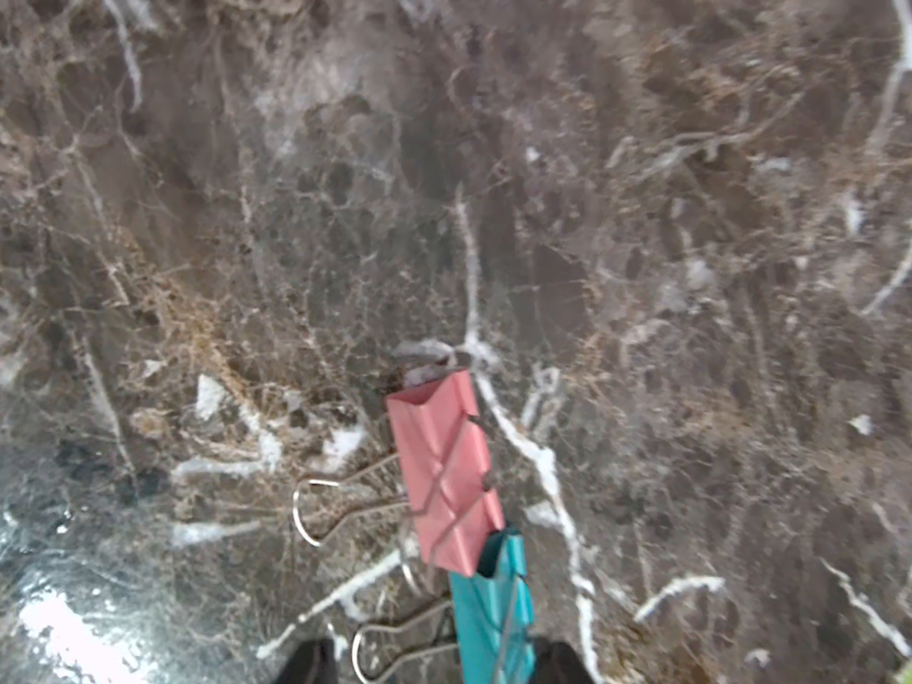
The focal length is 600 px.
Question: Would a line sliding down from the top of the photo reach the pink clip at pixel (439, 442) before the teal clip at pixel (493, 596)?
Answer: Yes.

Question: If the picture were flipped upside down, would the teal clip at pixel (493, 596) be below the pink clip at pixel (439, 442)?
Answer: No.

